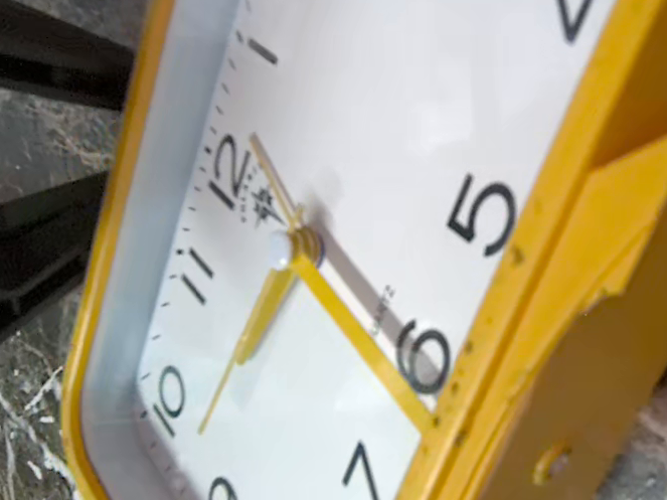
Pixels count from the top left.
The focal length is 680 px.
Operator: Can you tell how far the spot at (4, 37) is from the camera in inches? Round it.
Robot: 5 inches, roughly.
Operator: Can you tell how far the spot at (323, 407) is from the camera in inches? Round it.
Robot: 5 inches, roughly.
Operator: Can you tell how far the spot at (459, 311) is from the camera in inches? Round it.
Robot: 4 inches, roughly.
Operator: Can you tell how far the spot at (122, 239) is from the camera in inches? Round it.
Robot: 6 inches, roughly.
